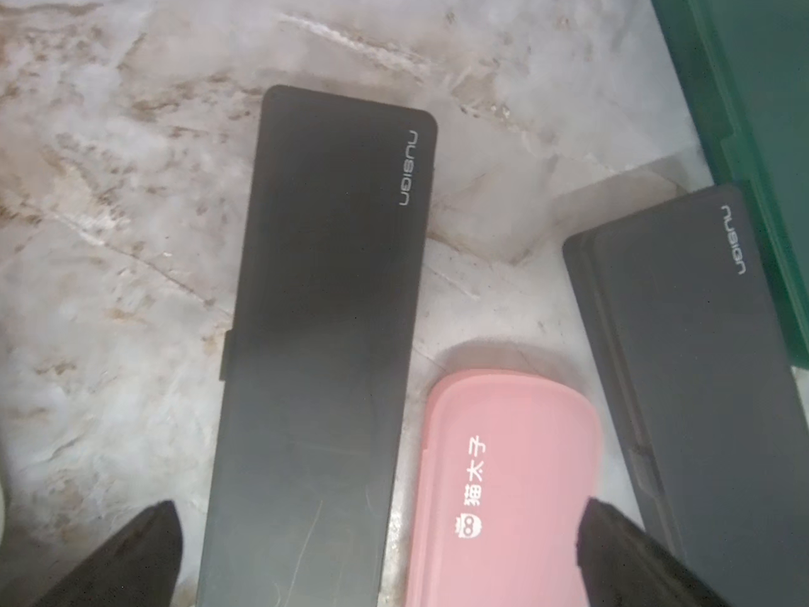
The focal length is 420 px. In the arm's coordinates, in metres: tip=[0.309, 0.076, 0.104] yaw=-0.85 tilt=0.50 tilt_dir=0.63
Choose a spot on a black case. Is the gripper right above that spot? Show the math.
Black case: pixel (322, 336)
Spot straight below the gripper: (374, 432)
Gap right in the image ≈ -0.021 m
Gap up in the image ≈ 0.034 m
Image right, in the arm's axes = (cos(yaw), sin(yaw)) = (cos(-0.85), sin(-0.85)) = (0.660, -0.751)
Image up, in the arm's axes = (-sin(yaw), cos(yaw)) = (0.751, 0.660)
Move = gap right * image right + gap up * image up = -0.021 * (0.660, -0.751) + 0.034 * (0.751, 0.660) = (0.012, 0.038) m
Goal = tip + move = (0.309, 0.076) + (0.012, 0.038) = (0.321, 0.114) m
Length of the move = sqrt(0.012^2 + 0.038^2) = 0.040 m
Lined up (within 0.02 m)? 0.040 >= 0.02, so no
